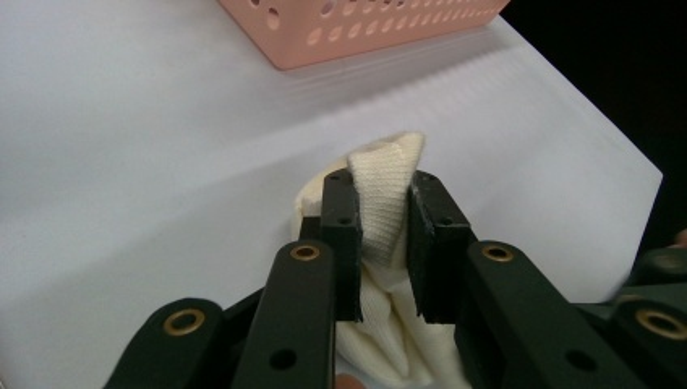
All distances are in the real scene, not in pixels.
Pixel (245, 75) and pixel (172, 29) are 3.8 cm apart.
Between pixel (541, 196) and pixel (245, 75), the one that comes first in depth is pixel (245, 75).
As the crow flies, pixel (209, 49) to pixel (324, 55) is 5.9 cm.
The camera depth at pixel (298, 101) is 17.3 cm.
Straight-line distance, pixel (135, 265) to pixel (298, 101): 10.4 cm.
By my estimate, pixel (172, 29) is 16.1 cm from the camera.
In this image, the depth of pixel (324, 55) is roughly 19.0 cm.
